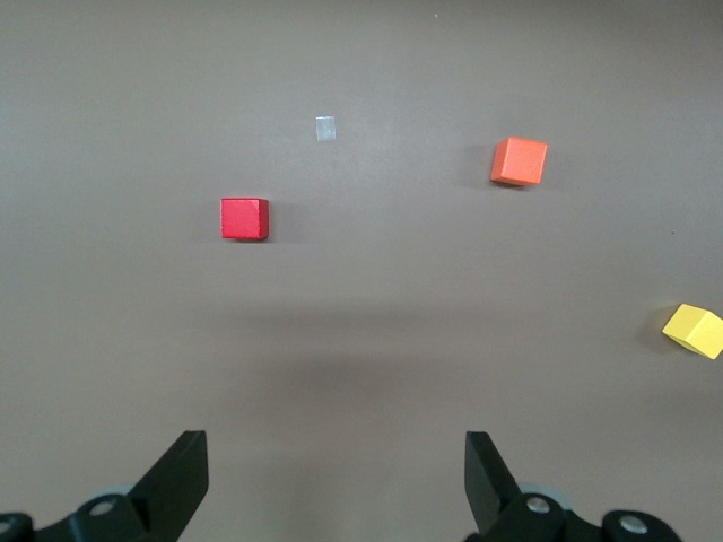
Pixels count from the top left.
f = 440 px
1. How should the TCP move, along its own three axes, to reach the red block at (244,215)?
13.8 centimeters left / 10.4 centimeters up / 38.3 centimeters forward
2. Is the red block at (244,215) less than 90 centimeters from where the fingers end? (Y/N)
Y
